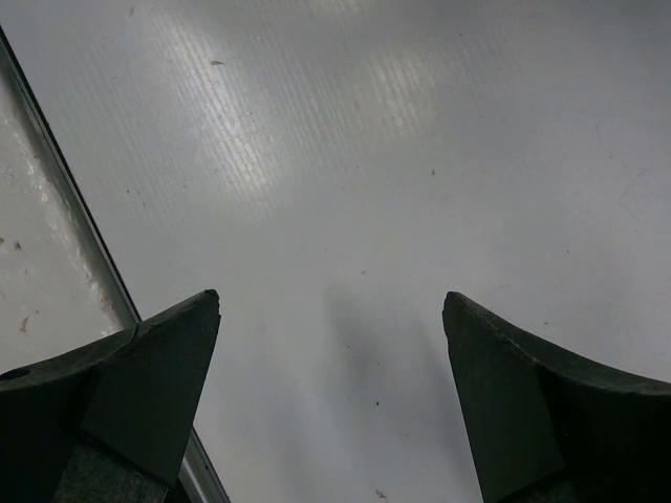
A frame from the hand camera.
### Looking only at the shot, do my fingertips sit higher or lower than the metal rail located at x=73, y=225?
lower

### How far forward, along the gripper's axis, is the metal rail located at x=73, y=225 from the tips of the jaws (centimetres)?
approximately 8.6 cm

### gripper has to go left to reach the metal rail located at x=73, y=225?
yes

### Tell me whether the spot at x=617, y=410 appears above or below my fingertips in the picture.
below

